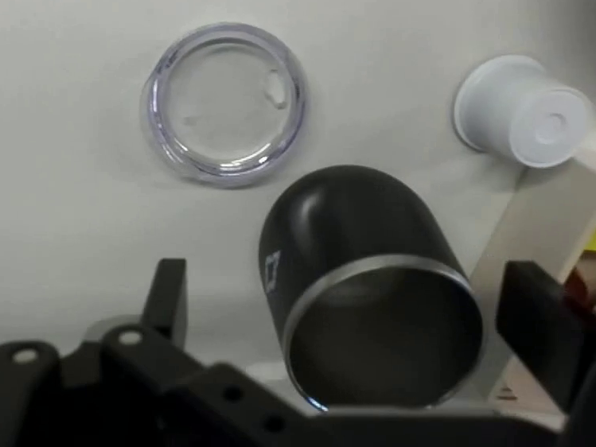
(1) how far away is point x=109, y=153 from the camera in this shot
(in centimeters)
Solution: Roughly 29.4 cm from the viewpoint.
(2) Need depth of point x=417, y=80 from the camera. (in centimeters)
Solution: About 30.1 cm from the camera.
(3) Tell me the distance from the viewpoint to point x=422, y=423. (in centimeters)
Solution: It's about 9.7 cm away.
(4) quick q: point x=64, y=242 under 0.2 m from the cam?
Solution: nope
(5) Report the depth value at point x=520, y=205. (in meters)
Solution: It's 0.334 m away.
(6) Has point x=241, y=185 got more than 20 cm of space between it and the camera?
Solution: yep
